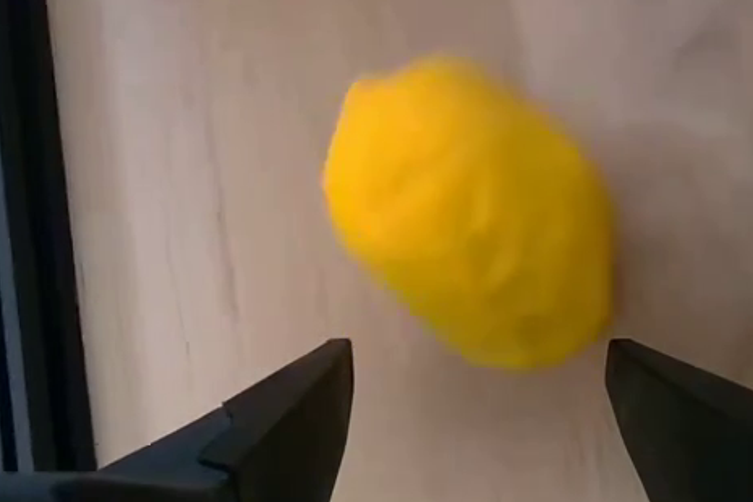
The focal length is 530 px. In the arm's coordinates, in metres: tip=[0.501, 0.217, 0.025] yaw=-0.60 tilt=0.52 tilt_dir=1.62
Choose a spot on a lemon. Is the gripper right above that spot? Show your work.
Lemon: at (468, 214)
Spot straight below the gripper: (507, 358)
Error right in the image: about 0.004 m
Error up in the image: about 0.028 m
Image right, in the arm's axes = (cos(yaw), sin(yaw)) = (cos(-0.60), sin(-0.60)) = (0.825, -0.565)
Image up, in the arm's axes = (-sin(yaw), cos(yaw)) = (0.565, 0.825)
Move = error right * image right + error up * image up = 0.004 * (0.825, -0.565) + 0.028 * (0.565, 0.825) = (0.019, 0.021) m
Target = tip + move = (0.501, 0.217) + (0.019, 0.021) = (0.520, 0.238) m
Distance to move = sqrt(0.019^2 + 0.021^2) = 0.028 m
Lined up (within 0.02 m)? 0.028 >= 0.02, so no
